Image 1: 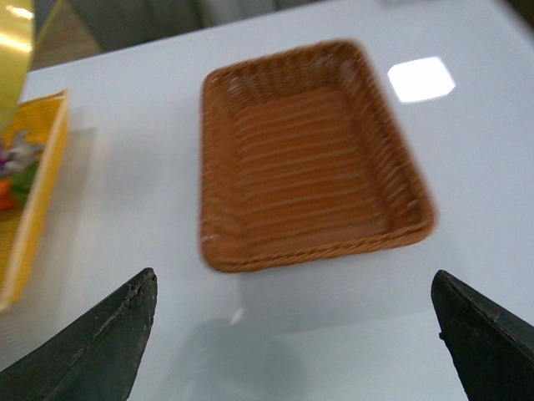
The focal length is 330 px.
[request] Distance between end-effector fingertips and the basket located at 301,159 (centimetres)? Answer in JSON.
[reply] {"estimate_cm": 37.4}
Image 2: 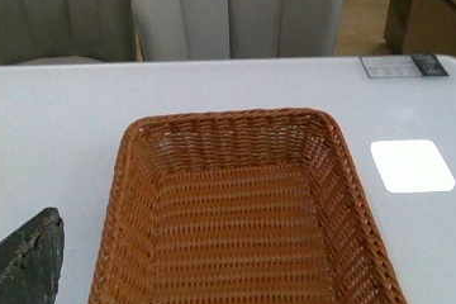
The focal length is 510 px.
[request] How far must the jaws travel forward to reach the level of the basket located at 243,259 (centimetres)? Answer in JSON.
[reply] {"estimate_cm": 27.7}
